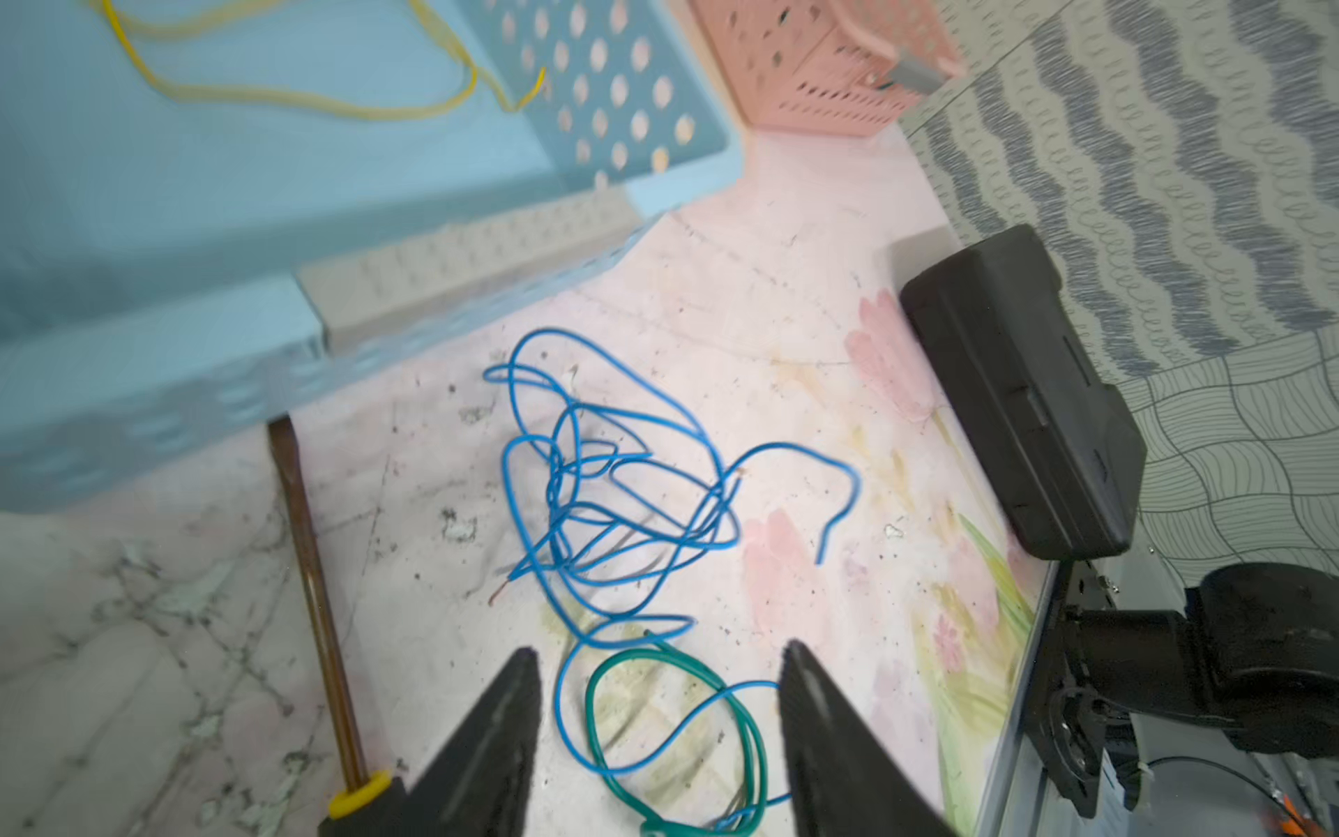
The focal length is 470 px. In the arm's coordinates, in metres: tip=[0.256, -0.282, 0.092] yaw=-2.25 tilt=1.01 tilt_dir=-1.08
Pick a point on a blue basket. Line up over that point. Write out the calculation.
Blue basket: at (169, 210)
Going straight down, the gripper lands at: (533, 658)
Gap right in the image: about -0.124 m
Gap up in the image: about 0.112 m
Image right, in the arm's axes = (cos(yaw), sin(yaw)) = (cos(-2.25), sin(-2.25)) = (-0.628, -0.778)
Image up, in the arm's axes = (-sin(yaw), cos(yaw)) = (0.778, -0.628)
Move = gap right * image right + gap up * image up = -0.124 * (-0.628, -0.778) + 0.112 * (0.778, -0.628) = (0.165, 0.026) m
New position = tip + move = (0.256, -0.282) + (0.165, 0.026) = (0.421, -0.256) m
Distance to move = sqrt(0.165^2 + 0.026^2) = 0.167 m
Lined up before moving (within 0.02 m)? 0.167 >= 0.02, so no
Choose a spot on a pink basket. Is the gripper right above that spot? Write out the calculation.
Pink basket: at (830, 65)
Going straight down, the gripper lands at: (533, 658)
Gap right in the image: about 0.133 m
Gap up in the image: about 0.313 m
Image right, in the arm's axes = (cos(yaw), sin(yaw)) = (cos(-2.25), sin(-2.25)) = (-0.628, -0.778)
Image up, in the arm's axes = (-sin(yaw), cos(yaw)) = (0.778, -0.628)
Move = gap right * image right + gap up * image up = 0.133 * (-0.628, -0.778) + 0.313 * (0.778, -0.628) = (0.160, -0.300) m
New position = tip + move = (0.256, -0.282) + (0.160, -0.300) = (0.416, -0.582) m
Distance to move = sqrt(0.160^2 + (-0.300)^2) = 0.340 m
Lined up (within 0.02 m)? 0.340 >= 0.02, so no
